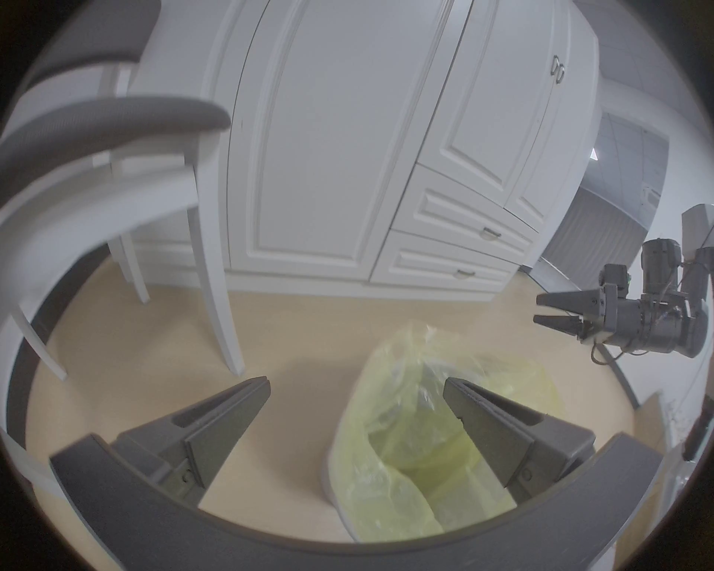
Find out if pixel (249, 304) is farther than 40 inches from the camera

No

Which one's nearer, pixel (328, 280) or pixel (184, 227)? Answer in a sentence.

The nearer one is pixel (184, 227).

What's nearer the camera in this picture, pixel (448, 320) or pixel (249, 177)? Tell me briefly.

Pixel (249, 177).

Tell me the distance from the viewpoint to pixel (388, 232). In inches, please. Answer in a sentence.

That's 20.0 inches.

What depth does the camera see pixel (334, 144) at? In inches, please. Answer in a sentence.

The depth is 13.3 inches.

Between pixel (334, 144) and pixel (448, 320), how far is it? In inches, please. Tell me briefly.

Roughly 27.4 inches.

